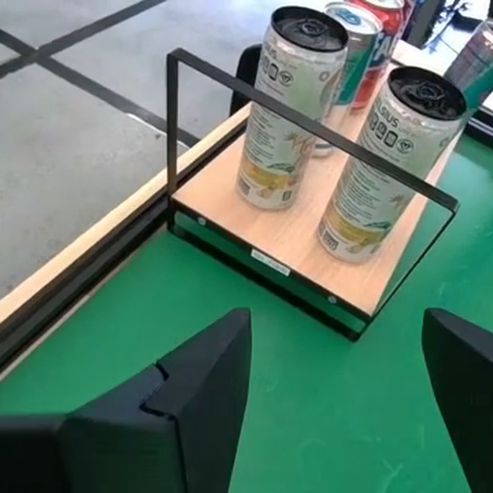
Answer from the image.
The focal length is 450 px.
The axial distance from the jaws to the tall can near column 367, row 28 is 323 millimetres.
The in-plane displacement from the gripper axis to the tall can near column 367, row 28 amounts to 49 millimetres right and 106 millimetres up.
